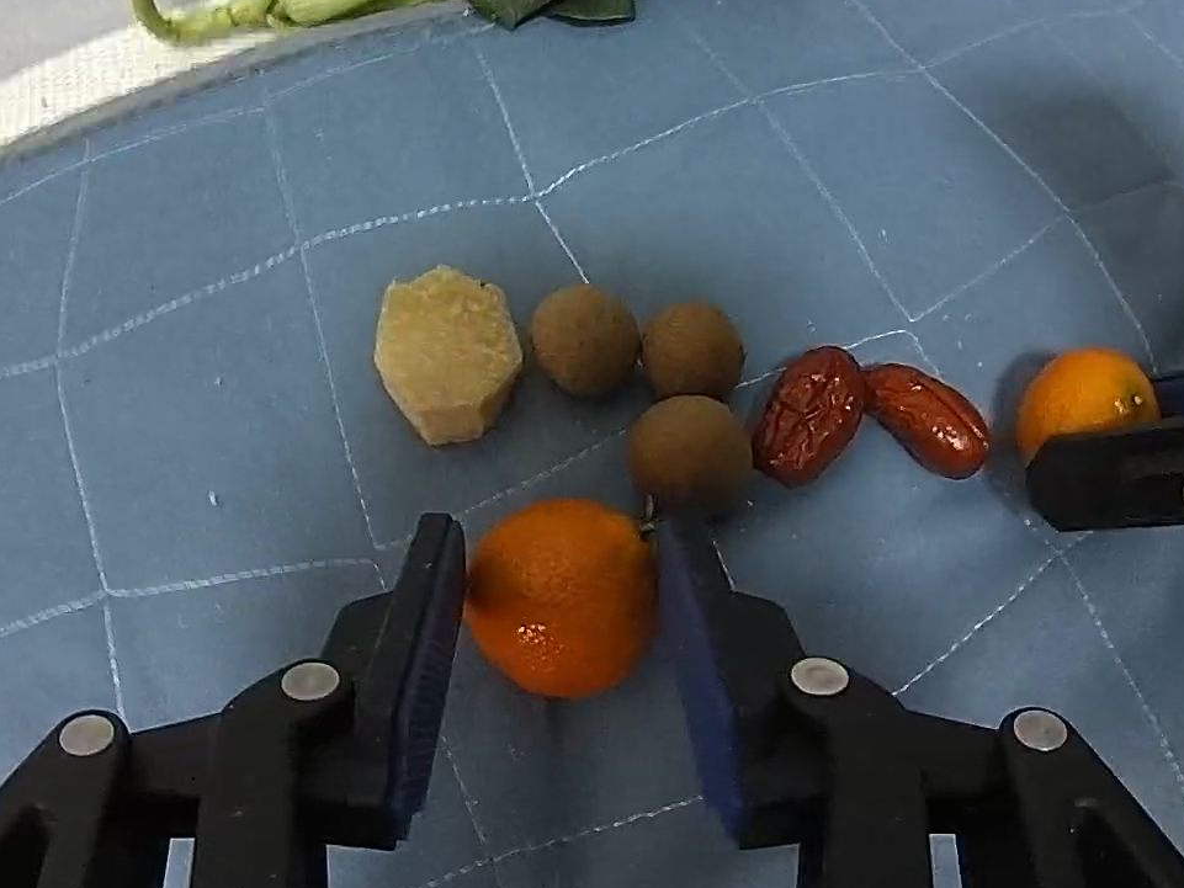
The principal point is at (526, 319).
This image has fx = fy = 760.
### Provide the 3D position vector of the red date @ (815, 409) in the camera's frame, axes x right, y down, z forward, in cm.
(5.1, 1.3, 13.8)

